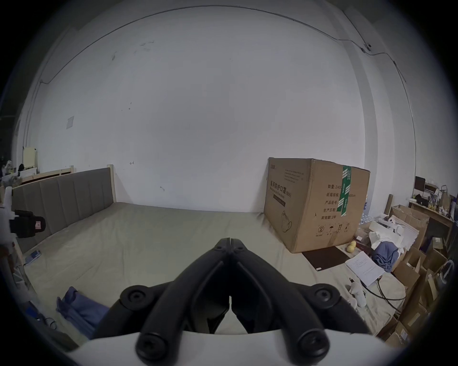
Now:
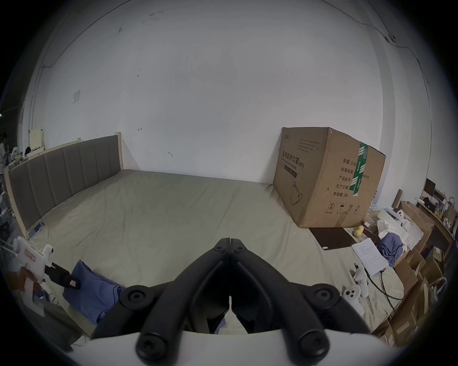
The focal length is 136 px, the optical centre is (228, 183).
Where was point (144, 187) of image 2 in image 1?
[139, 222]
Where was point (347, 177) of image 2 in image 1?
[333, 200]
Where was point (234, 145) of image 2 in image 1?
[224, 178]
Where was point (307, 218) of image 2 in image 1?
[299, 243]
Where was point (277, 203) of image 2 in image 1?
[269, 231]
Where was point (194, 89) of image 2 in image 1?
[184, 124]
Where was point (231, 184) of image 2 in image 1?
[223, 217]
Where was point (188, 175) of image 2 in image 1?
[180, 209]
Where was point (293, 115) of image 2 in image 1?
[278, 144]
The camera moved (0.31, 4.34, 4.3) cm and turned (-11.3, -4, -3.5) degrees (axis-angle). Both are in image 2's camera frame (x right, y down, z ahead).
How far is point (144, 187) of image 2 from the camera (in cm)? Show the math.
Same point in image 1: (139, 222)
Lens distortion: too large to triangulate
Depth ~ 81.9 cm
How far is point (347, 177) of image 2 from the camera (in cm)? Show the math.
Same point in image 1: (333, 200)
Lens distortion: too large to triangulate
Depth ~ 49.2 cm
